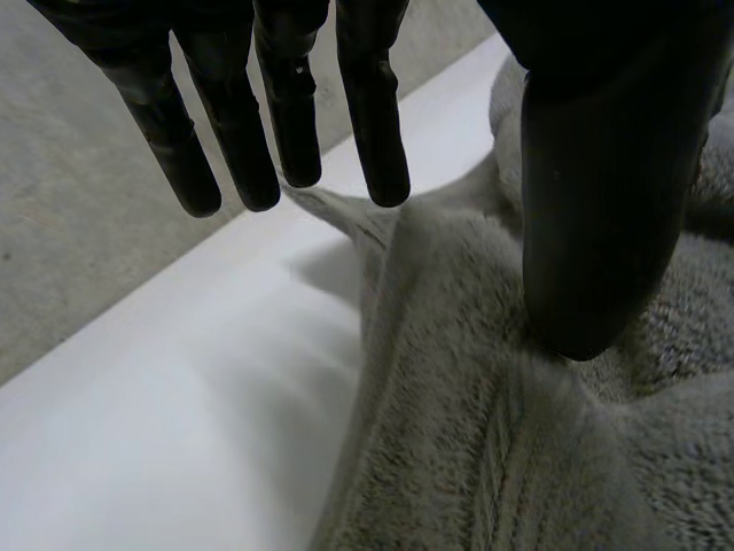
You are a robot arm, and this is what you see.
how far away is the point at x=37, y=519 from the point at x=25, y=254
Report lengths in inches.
12.1
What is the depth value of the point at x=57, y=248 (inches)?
18.3
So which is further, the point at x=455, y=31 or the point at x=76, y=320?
point at x=455, y=31
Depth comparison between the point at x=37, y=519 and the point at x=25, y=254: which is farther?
point at x=25, y=254
